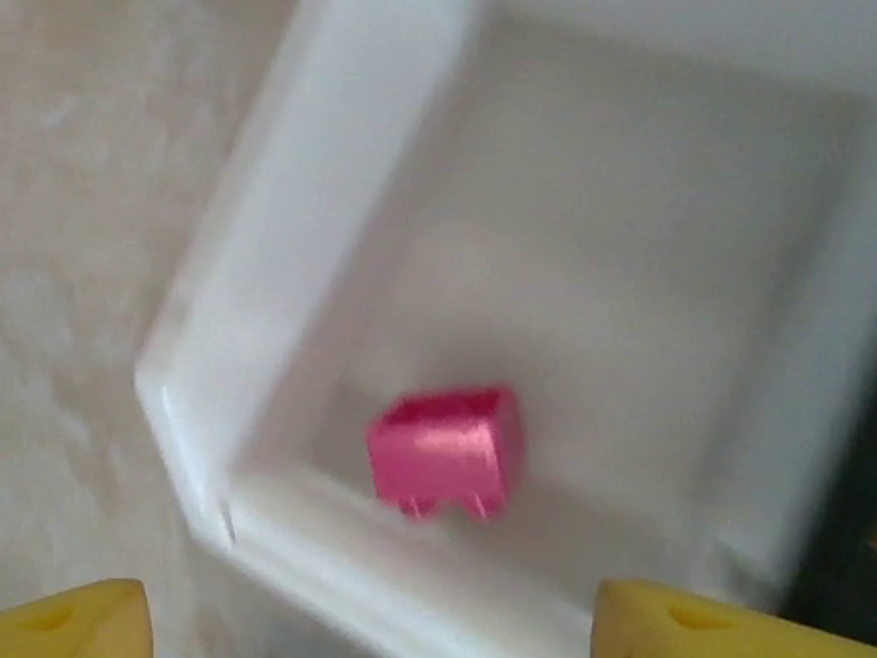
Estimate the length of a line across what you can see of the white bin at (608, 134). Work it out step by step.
Physical size ≈ 12.0 cm
Edges: (265, 87), (874, 357)
Size in the image = √((874 - 265)² + (357 - 87)²) = 666 px
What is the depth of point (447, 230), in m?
0.226
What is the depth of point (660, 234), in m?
0.203
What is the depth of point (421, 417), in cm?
19.2
